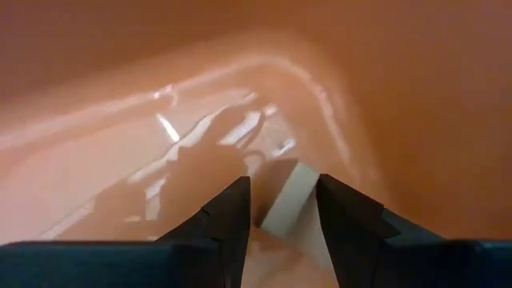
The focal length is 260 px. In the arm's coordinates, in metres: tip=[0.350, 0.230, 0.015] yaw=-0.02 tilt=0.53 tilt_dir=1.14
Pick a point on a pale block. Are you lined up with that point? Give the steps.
Pale block: pixel (286, 200)
Going straight down, the gripper lands at: (282, 191)
Offset right in the picture ≈ 0.001 m
Offset up in the picture ≈ -0.004 m
Picture right, in the arm's axes = (cos(yaw), sin(yaw)) = (cos(-0.02), sin(-0.02)) = (1.000, -0.020)
Picture up, in the arm's axes = (-sin(yaw), cos(yaw)) = (0.020, 1.000)
Move = offset right × picture right + offset up × picture up = 0.001 × (1.000, -0.020) + (-0.004) × (0.020, 1.000) = (0.001, -0.004) m
Target = tip + move = (0.350, 0.230) + (0.001, -0.004) = (0.351, 0.226) m
Distance to move = √(0.001² + (-0.004)²) = 0.004 m
Lined up (within 0.02 m)? 0.004 < 0.02, so yes
